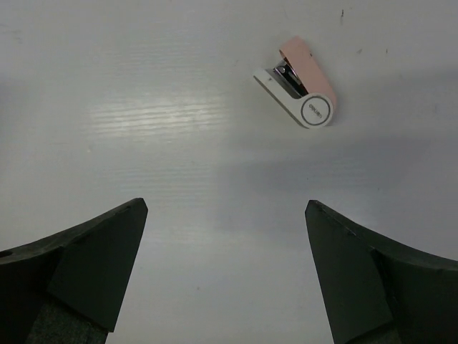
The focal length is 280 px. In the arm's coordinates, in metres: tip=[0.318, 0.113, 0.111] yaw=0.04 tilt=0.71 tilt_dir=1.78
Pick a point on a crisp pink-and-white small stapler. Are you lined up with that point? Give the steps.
Crisp pink-and-white small stapler: pixel (298, 94)
Spot straight below the gripper: (245, 173)
Error right in the picture ≈ 0.042 m
Error up in the picture ≈ 0.063 m
Picture right, in the arm's axes = (cos(yaw), sin(yaw)) = (cos(0.04), sin(0.04)) = (0.999, 0.040)
Picture up, in the arm's axes = (-sin(yaw), cos(yaw)) = (-0.040, 0.999)
Move = error right · picture right + error up · picture up = 0.042 · (0.999, 0.040) + 0.063 · (-0.040, 0.999) = (0.039, 0.065) m
New position = tip + move = (0.318, 0.113) + (0.039, 0.065) = (0.357, 0.178) m
Distance to move = √(0.039² + 0.065²) = 0.076 m
Lined up (within 0.02 m)? 0.076 ≥ 0.02, so no
